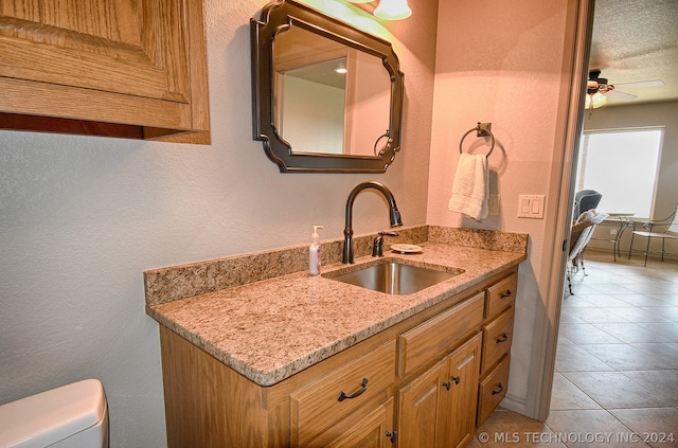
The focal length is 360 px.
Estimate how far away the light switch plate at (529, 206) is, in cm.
181.1
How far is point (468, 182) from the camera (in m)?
1.851
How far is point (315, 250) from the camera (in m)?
1.342
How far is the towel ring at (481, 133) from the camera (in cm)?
188.6
